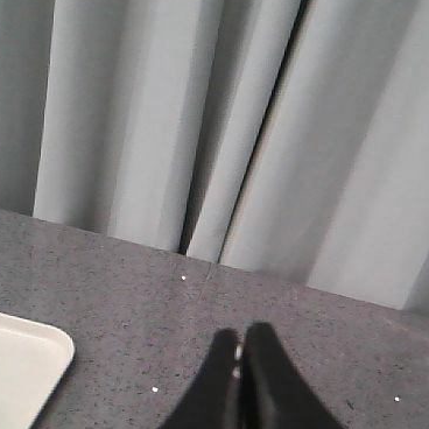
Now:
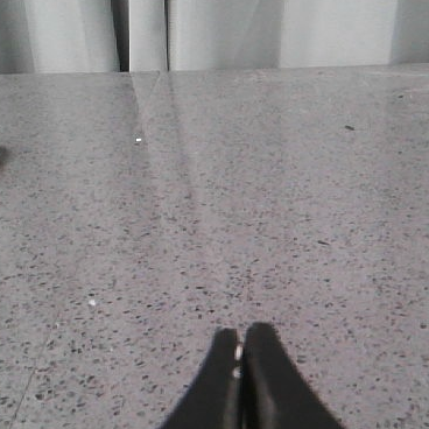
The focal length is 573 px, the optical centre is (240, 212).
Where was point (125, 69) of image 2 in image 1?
[183, 253]
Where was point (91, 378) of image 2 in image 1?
out of view
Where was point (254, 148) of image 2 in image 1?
hidden
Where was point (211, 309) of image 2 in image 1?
out of view
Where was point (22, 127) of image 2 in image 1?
[90, 321]
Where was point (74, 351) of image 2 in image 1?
out of view
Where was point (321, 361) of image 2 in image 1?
out of view
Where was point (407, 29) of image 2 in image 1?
[425, 288]
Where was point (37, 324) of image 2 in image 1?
out of view
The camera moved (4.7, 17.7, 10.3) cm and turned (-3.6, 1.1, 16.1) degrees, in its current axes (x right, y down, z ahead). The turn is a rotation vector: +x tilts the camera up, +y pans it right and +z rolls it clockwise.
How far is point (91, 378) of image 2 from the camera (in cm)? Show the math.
In image 1: out of view, so can't triangulate
Depth by eye ≈ 21.4 cm
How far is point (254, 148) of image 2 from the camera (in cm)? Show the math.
In image 1: hidden, so can't triangulate
Depth by eye ≈ 41.4 cm
